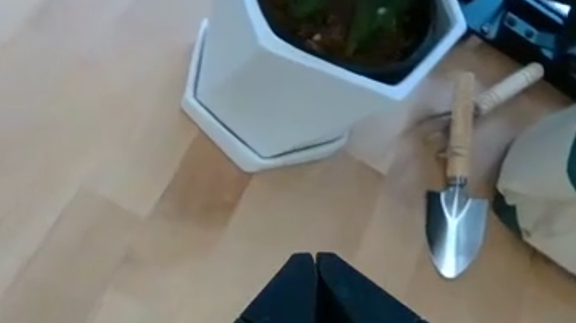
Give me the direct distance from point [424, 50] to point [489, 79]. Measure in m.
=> 0.234
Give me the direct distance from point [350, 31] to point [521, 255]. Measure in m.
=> 0.260
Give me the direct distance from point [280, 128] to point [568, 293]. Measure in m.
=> 0.291
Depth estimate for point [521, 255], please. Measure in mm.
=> 431
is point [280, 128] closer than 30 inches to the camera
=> Yep
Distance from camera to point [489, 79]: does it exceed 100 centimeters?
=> Nope
